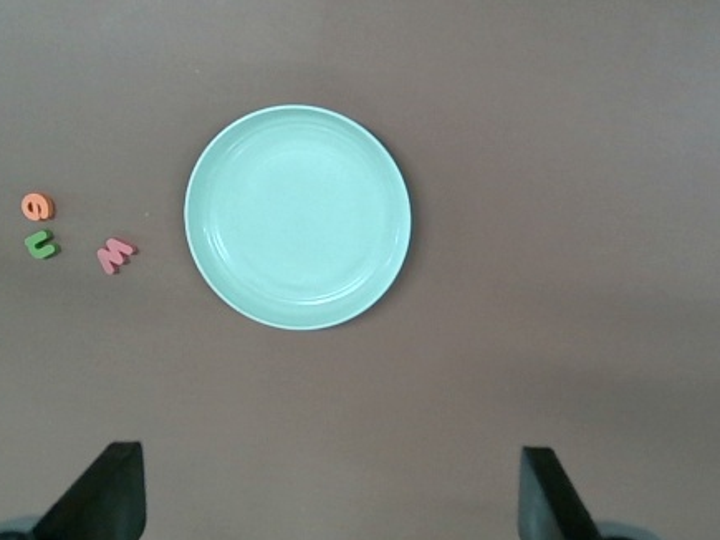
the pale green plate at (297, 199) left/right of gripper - Left.
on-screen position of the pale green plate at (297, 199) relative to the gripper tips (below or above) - Above.
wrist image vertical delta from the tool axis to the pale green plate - 37 mm up.
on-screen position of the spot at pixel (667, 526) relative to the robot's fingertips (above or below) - Below.
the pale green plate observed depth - 574 mm.
